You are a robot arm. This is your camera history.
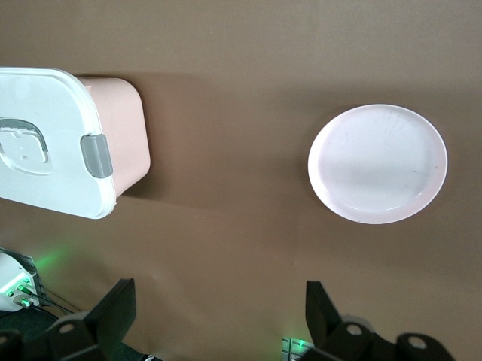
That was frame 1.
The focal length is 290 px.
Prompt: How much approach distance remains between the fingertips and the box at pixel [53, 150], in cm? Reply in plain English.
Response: Looks like 29.9 centimetres.

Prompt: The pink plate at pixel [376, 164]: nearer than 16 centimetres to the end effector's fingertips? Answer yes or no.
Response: No.

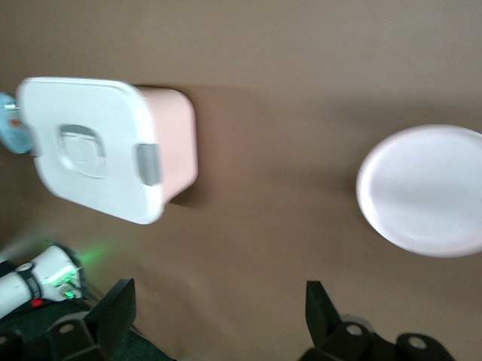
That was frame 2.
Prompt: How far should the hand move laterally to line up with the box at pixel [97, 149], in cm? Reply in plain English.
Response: Just about 22.8 centimetres to the left.

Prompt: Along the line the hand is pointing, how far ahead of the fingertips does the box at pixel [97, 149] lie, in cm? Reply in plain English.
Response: I'd say 33.4 centimetres.

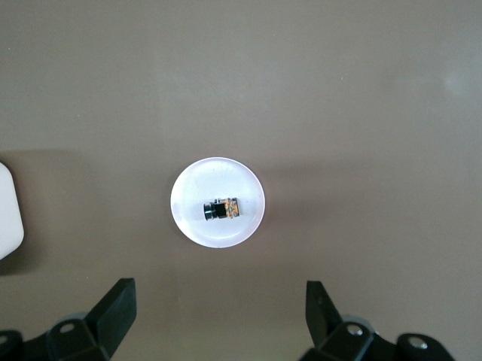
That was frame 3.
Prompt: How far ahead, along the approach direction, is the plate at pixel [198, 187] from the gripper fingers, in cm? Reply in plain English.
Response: About 42.1 centimetres, forward only.

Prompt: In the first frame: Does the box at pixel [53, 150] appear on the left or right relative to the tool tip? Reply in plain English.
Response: Left, judging by the image.

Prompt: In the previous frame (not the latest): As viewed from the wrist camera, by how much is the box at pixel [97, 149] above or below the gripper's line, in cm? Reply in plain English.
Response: Go 7.5 centimetres up.

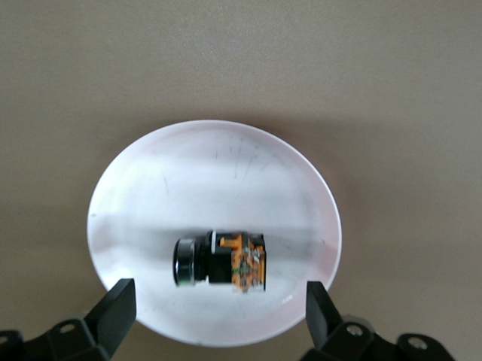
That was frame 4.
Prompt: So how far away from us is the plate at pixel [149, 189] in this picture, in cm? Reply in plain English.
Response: 21.8 centimetres from the camera.

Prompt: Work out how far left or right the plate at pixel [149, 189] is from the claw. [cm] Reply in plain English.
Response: 5.8 centimetres to the left or so.

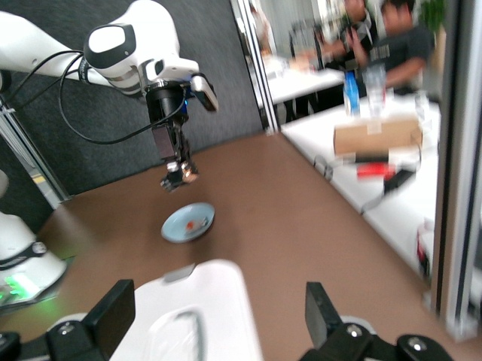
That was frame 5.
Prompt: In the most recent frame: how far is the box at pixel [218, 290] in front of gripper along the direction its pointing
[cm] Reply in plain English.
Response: About 32.8 centimetres along the axis.

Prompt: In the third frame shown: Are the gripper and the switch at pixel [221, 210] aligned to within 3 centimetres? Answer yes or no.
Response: No.

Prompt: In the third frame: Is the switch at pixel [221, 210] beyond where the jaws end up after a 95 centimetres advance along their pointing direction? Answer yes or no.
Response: No.

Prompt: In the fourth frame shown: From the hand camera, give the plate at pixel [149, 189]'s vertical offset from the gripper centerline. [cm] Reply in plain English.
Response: 4.8 centimetres up in the wrist view.

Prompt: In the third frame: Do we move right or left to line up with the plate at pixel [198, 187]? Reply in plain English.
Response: Left, judging by the image.

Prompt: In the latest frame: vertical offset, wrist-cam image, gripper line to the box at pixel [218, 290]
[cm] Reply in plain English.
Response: 16.8 centimetres down in the tool frame.

